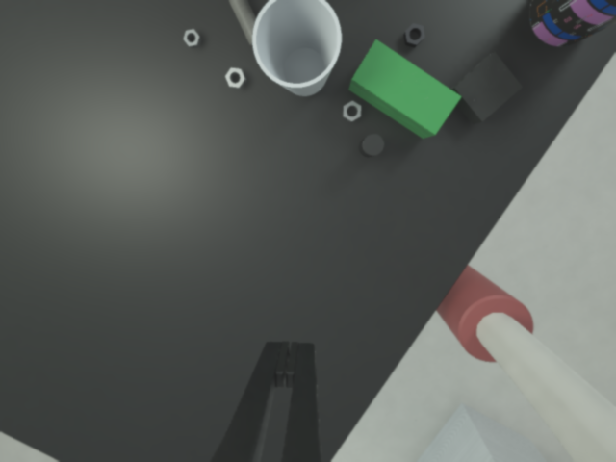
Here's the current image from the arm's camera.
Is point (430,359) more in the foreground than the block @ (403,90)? nope
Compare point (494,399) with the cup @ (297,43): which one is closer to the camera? the cup @ (297,43)
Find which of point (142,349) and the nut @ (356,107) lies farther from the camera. point (142,349)
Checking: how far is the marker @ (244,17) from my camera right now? roughly 357mm
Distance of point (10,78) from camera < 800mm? yep
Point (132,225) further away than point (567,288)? nope
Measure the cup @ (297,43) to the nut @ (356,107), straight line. roughly 93mm
